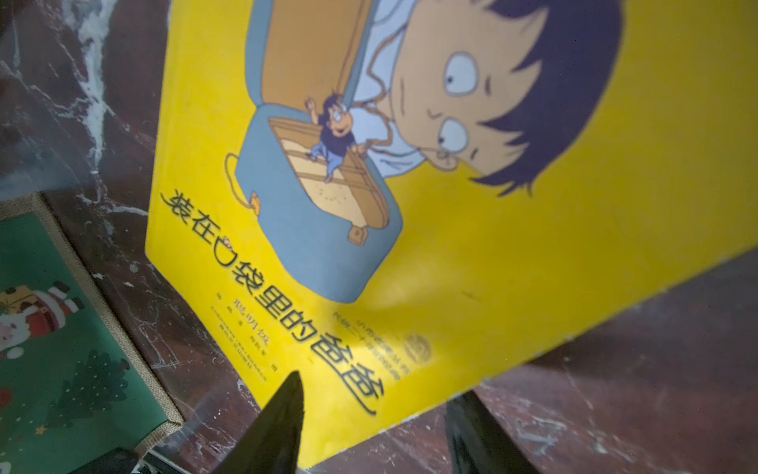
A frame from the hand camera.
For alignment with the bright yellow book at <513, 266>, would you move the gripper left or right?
right
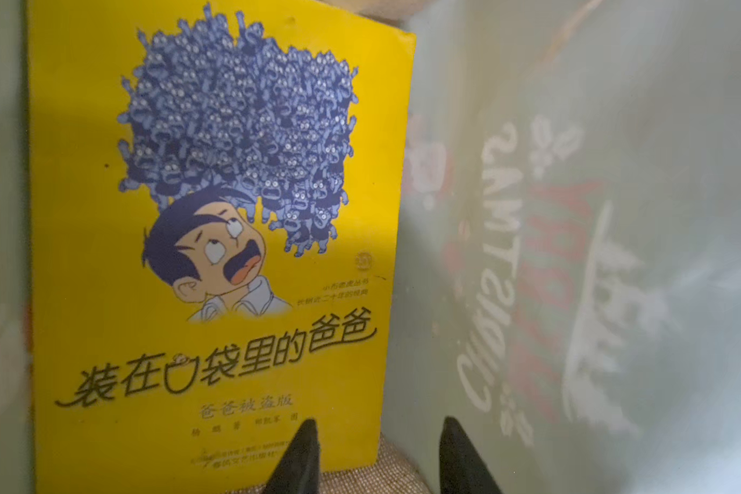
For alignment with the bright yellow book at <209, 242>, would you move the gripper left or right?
left
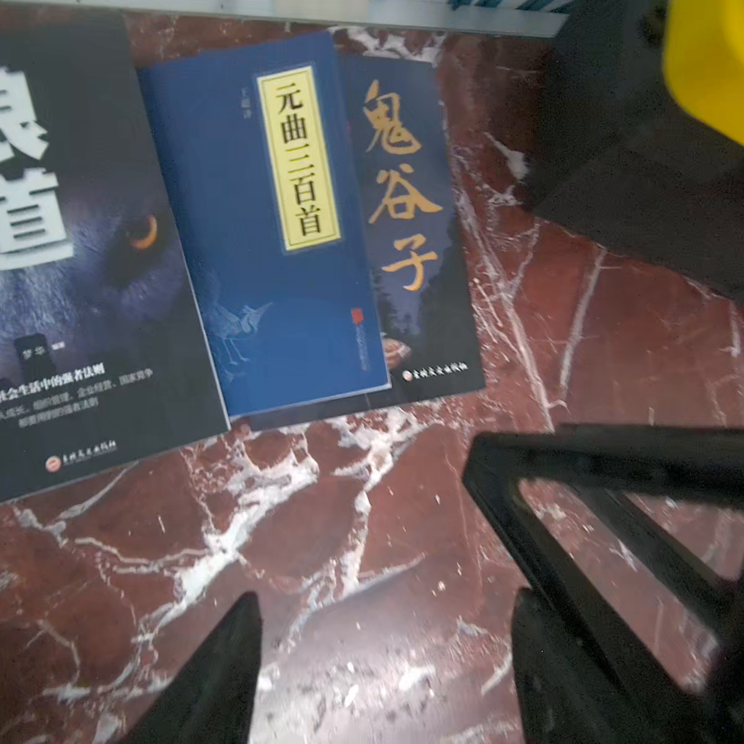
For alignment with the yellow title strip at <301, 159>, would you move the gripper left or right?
left
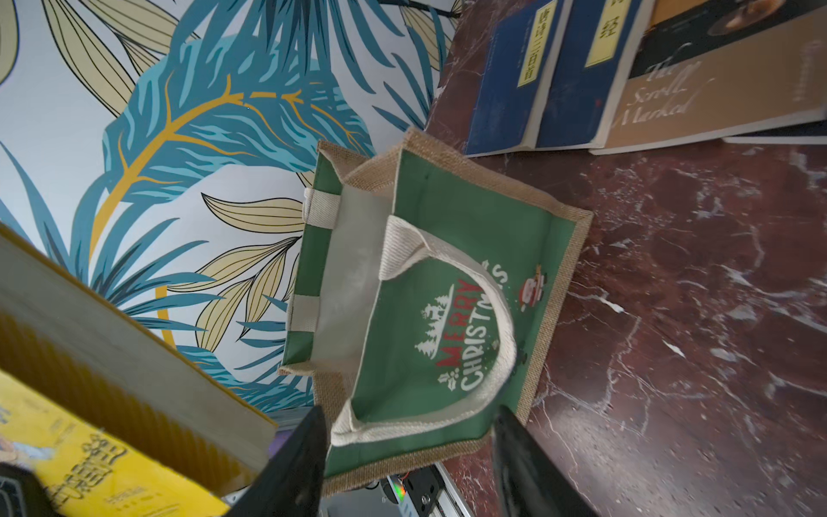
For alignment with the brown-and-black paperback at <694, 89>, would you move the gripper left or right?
right
